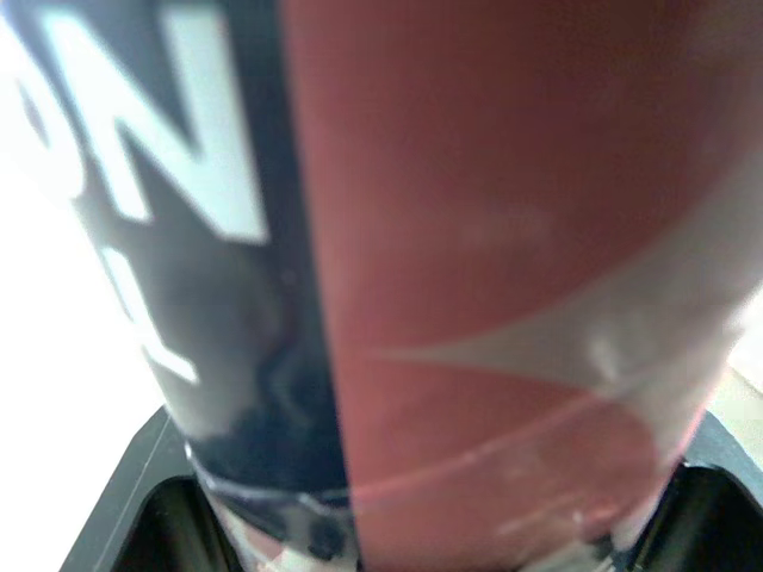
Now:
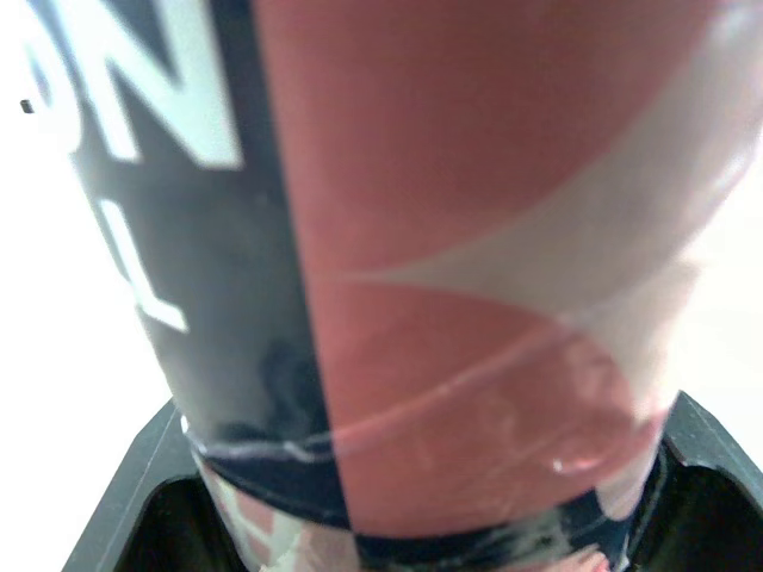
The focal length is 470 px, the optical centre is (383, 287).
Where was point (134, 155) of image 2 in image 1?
moved
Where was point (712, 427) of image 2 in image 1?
on the gripper
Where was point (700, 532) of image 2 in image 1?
on the gripper
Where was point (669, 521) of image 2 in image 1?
on the gripper
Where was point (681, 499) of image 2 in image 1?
on the gripper
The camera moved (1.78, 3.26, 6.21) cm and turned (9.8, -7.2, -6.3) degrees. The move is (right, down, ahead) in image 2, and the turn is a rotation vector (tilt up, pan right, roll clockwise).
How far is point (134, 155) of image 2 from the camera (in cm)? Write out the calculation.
Match in image 1: it moved, so can't triangulate
Estimated depth ≈ 4.2 cm
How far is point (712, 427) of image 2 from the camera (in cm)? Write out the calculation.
Match in image 1: it moves with the camera, so can't triangulate
Estimated depth ≈ 6.7 cm
